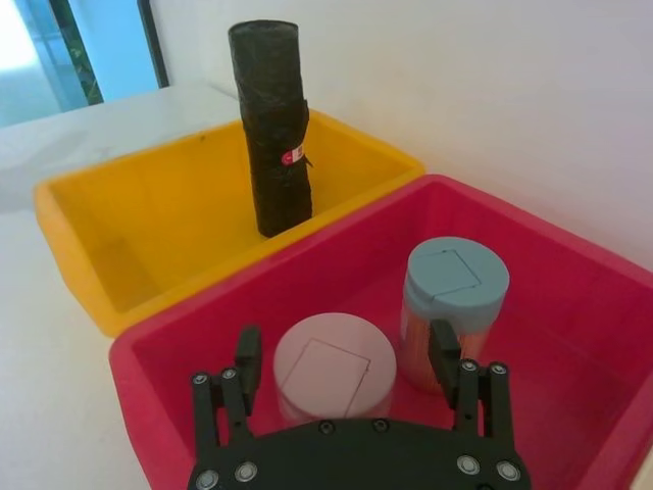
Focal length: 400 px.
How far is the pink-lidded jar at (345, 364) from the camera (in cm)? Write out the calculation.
Real size ≈ 4.9 cm
Edge pixels: (273, 369), (395, 361)
Size in the image = √((395 - 273)² + (369 - 361)²) = 122 px
Distance from the camera = focal length · real size / size in the image = 400 · 4.9 / 122 = 16.1 cm
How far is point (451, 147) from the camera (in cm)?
35.0
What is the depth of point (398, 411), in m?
0.228
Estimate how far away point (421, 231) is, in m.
0.308
